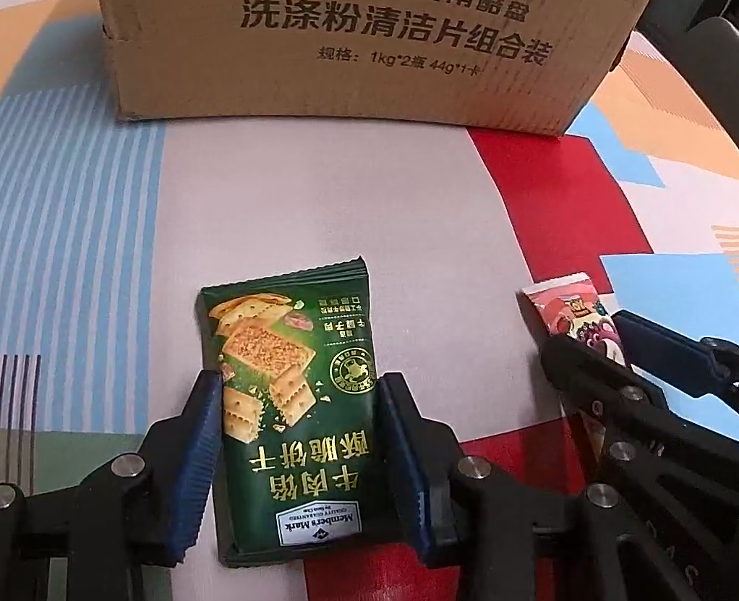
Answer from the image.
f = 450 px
lens-to-point (69, 154) distance: 144mm
straight-line distance point (87, 572) to point (502, 385): 132mm
distance from camera to point (294, 307): 126mm
point (502, 385) distance from lens: 146mm
closer to camera (point (214, 330) vs point (87, 572)): Point (87, 572)
